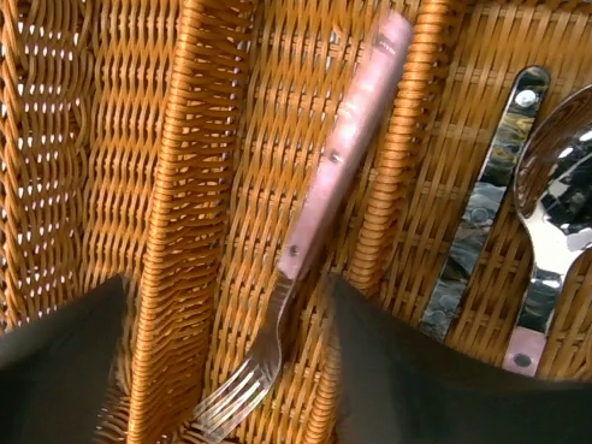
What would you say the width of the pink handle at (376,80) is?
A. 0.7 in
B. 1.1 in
A.
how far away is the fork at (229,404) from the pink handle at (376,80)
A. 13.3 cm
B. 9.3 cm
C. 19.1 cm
C.
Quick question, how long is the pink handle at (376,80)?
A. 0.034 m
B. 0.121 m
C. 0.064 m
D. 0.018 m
B.
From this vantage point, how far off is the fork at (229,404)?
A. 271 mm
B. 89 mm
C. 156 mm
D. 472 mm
A.
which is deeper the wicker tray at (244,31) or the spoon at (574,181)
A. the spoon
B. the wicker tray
B.
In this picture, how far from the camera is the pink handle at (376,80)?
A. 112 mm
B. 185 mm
B.
